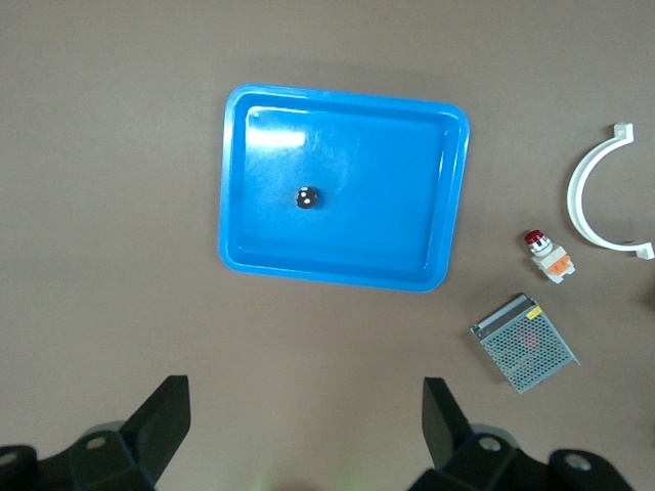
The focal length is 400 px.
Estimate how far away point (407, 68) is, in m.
0.548
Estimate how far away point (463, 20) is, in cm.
53.3
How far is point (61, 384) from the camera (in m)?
0.662
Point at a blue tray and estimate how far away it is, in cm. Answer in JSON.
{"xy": [337, 276], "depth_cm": 58.0}
